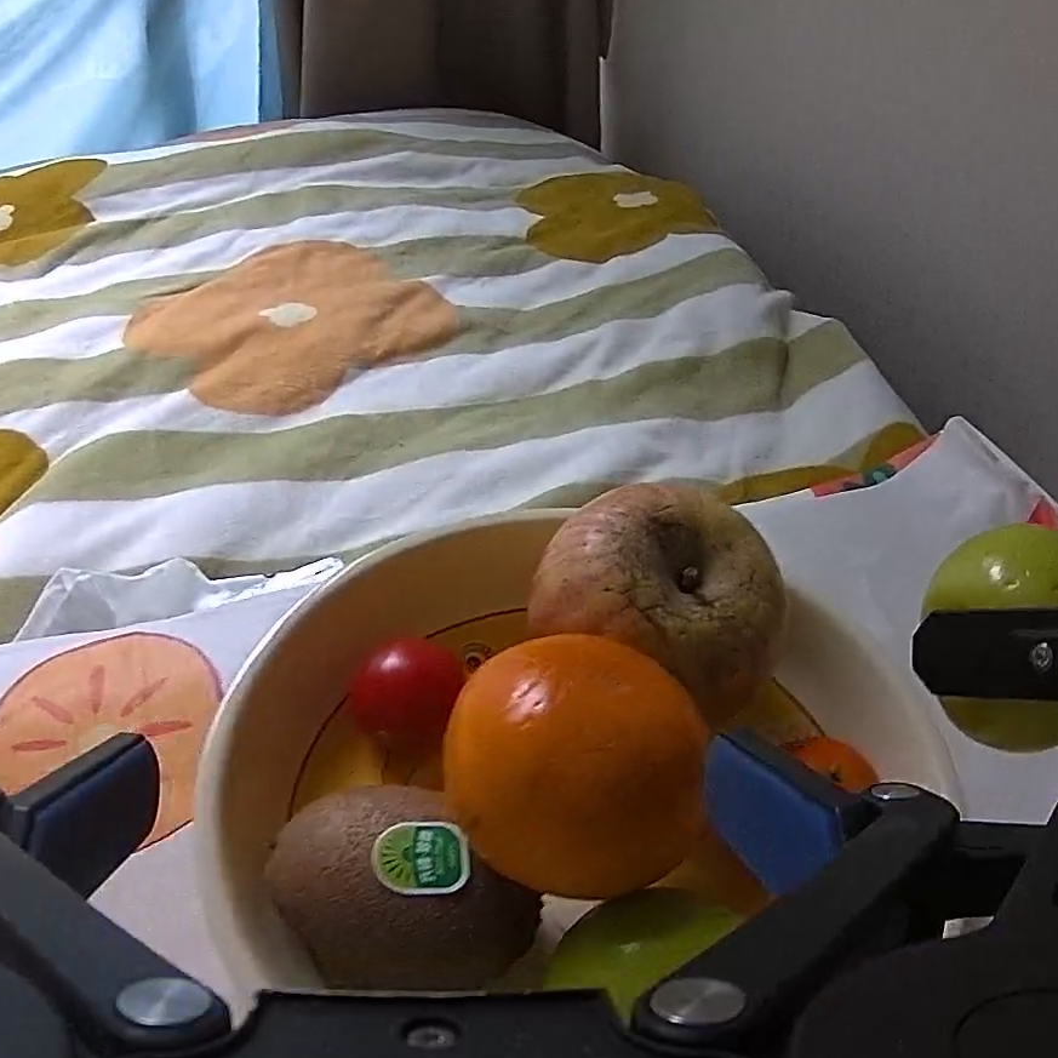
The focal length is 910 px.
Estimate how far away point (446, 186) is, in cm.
99.0
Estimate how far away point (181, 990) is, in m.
0.063
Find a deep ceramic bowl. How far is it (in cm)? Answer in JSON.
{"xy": [253, 728], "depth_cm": 23.2}
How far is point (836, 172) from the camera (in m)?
0.904
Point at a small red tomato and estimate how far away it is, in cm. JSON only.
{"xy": [407, 692], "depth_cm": 24.3}
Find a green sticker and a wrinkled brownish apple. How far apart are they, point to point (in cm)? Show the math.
Green sticker: at (405, 878), depth ≈ 18.7 cm
Wrinkled brownish apple: at (659, 589), depth ≈ 22.1 cm
Gap across the image ≈ 8.7 cm
Depth gap = 22.1 - 18.7 = 3.4 cm
Distance = sqrt(gap across the image^2 + depth gap^2) = sqrt(8.7^2 + 3.4^2) = 9.3 cm
